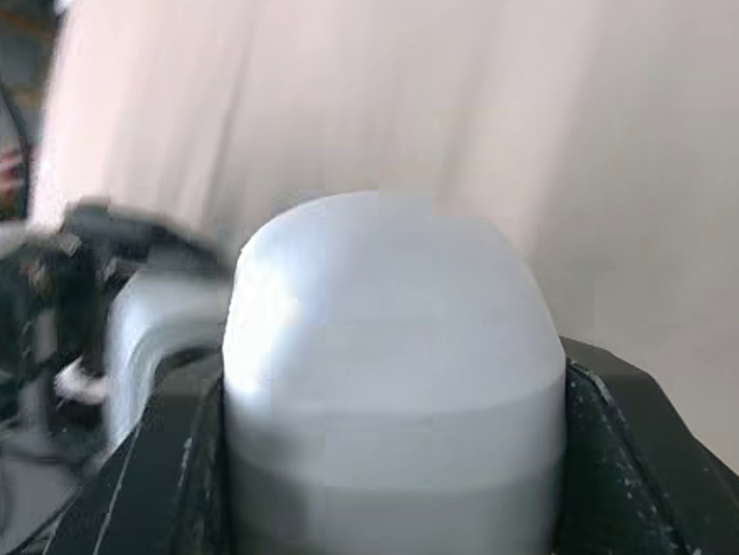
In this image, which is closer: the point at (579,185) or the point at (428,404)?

The point at (428,404).

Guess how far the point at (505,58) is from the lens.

Around 22.0 cm.

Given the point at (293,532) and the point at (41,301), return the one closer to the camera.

The point at (293,532).

